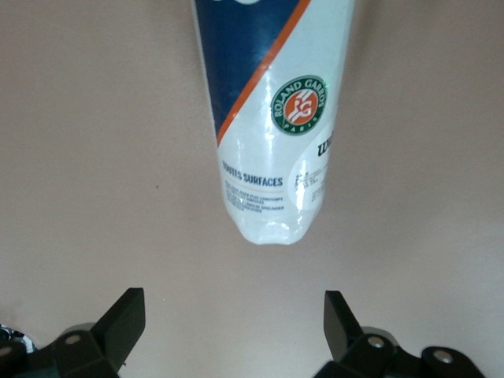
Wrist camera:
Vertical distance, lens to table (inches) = 7.8
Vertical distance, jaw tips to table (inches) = 5.1
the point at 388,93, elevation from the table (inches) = 0.0
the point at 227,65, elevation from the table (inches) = 2.6
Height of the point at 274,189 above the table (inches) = 2.9
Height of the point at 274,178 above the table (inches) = 2.9
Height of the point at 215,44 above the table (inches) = 2.5
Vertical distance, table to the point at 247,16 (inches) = 2.8
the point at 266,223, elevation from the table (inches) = 2.9
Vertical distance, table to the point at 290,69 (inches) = 2.8
